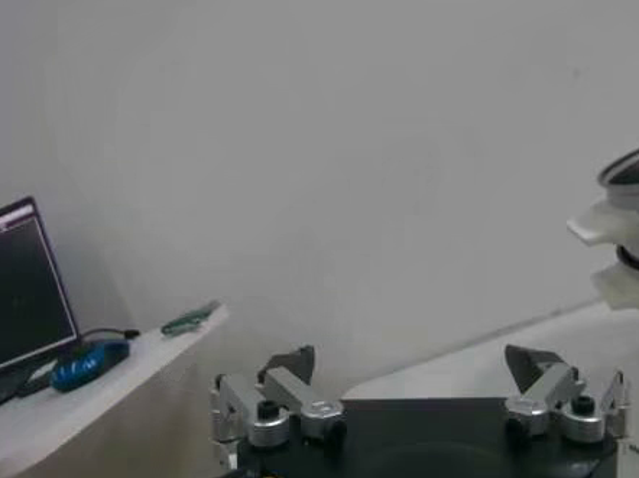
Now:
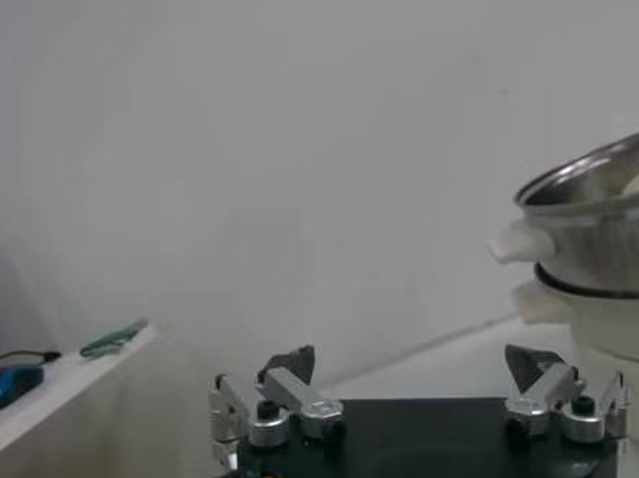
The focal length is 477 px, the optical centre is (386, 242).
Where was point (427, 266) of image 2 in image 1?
[493, 252]
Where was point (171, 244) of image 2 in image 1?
[241, 229]
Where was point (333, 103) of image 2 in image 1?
[399, 87]
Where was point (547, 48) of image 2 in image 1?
[625, 24]
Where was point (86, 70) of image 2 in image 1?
[163, 60]
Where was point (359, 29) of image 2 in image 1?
[427, 11]
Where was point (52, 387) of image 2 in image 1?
[139, 360]
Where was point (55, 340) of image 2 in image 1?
[133, 319]
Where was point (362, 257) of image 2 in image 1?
[426, 243]
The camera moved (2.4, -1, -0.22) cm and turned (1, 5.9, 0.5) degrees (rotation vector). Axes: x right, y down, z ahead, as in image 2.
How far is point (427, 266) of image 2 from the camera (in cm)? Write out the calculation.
Match in image 1: (493, 252)
Lens distortion: small
With the camera's turn undone = (493, 252) rotated by (-1, -5.9, -0.5) degrees = (443, 259)
Disparity in x = 443 − 427 = 16 px
Pixels from centre = 443 − 386 = 57 px
Depth = (focal length × move right − pixels from centre × move ahead) / disparity = (477 × 2.4 − 57 × (-0.22)) / 16 = (1144.8 − (-12.54)) / 16 = 1157.34 / 16 = 72.3 cm
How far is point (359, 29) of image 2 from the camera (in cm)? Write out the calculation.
Match in image 1: (427, 11)
Lens distortion: small
With the camera's turn undone = (427, 11) rotated by (-1, -5.9, -0.5) degrees = (376, 22)
Disparity in x = 376 − 359 = 17 px
Pixels from centre = 376 − 386 = -10 px
Depth = (focal length × move right − pixels from centre × move ahead) / disparity = (477 × 2.4 − (-10) × (-0.22)) / 17 = (1144.8 − 2.2) / 17 = 1142.6 / 17 = 67.2 cm
